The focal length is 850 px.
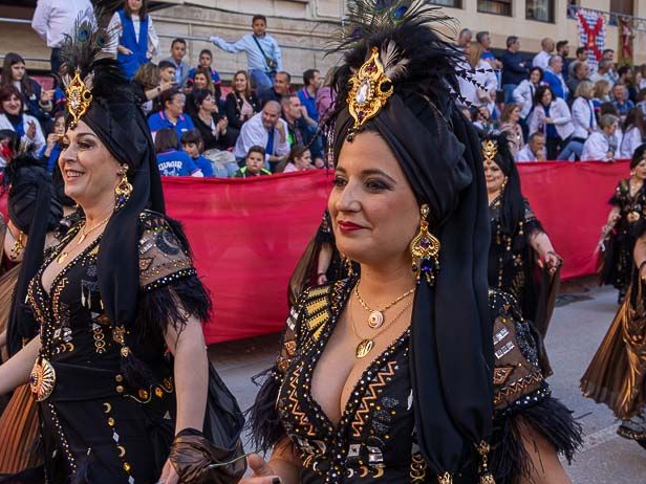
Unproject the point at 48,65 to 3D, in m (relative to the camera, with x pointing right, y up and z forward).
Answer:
(-4.06, 2.61, 12.91)

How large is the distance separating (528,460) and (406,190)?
65 centimetres

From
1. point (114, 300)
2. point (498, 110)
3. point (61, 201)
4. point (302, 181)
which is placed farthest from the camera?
point (498, 110)

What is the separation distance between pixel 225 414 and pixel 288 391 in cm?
112

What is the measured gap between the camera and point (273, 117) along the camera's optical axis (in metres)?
10.6

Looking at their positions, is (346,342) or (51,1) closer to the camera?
(346,342)

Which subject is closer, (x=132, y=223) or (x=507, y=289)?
(x=132, y=223)

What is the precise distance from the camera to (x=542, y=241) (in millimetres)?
5556

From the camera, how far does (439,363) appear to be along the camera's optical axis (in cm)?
177

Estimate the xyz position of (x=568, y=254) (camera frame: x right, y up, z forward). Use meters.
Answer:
(3.33, -0.17, 11.39)

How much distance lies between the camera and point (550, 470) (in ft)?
6.01

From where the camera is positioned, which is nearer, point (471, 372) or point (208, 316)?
point (471, 372)

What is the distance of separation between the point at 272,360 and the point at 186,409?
549 centimetres

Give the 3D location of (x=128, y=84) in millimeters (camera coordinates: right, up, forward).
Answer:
(-687, 556, 3069)

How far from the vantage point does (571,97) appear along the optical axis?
623 inches

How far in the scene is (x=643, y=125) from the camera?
1501 cm

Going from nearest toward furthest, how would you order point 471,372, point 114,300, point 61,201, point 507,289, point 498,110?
point 471,372, point 114,300, point 61,201, point 507,289, point 498,110

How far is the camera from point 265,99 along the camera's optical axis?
11.4 meters

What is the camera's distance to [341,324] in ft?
6.79

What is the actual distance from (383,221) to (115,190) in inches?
56.7

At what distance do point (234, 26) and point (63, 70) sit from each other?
39.6 feet

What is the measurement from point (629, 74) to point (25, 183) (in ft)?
51.3

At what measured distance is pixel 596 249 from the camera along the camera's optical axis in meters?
11.6
